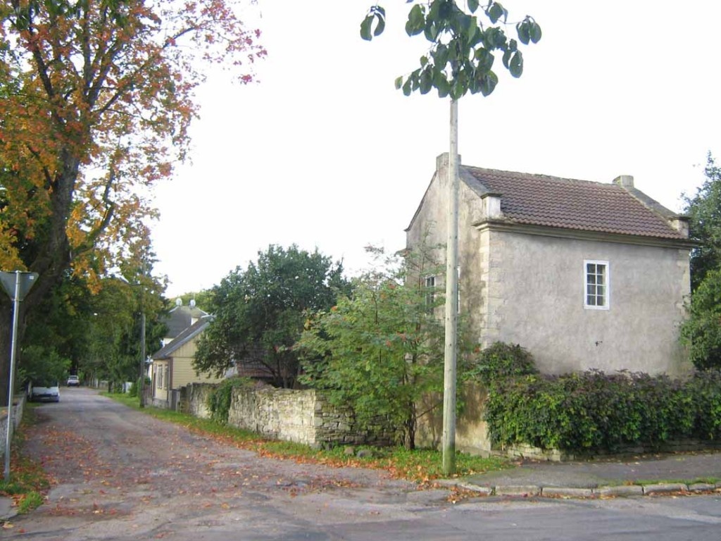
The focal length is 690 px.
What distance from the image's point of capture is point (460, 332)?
1730cm

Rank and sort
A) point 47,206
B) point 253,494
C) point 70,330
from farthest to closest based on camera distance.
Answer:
point 70,330 > point 47,206 > point 253,494

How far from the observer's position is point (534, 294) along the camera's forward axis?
59.7ft

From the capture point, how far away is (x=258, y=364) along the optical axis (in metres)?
32.2

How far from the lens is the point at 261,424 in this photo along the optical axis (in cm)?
2327

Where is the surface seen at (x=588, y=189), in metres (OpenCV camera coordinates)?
(7.15, -2.55, 21.72)

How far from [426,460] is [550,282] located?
19.9 ft

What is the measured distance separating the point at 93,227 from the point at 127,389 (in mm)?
56027

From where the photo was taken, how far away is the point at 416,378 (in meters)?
17.2

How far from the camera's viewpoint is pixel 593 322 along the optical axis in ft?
61.6

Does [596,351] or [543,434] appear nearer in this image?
[543,434]

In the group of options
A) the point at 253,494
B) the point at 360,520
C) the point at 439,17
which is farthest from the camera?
the point at 253,494

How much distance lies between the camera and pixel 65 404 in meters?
47.0

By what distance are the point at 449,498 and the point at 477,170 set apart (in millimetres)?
11967

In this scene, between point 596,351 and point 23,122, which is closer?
point 23,122

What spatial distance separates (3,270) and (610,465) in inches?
576

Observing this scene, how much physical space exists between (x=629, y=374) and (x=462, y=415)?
434cm

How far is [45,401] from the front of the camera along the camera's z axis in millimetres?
50438

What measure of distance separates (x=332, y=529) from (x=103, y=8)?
24.2 ft

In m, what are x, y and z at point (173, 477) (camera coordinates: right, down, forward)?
(-3.62, 4.01, 13.41)

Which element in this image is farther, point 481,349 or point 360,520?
point 481,349

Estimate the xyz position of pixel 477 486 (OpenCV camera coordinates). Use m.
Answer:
(2.00, 3.68, 11.80)

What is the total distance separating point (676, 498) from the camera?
1112cm
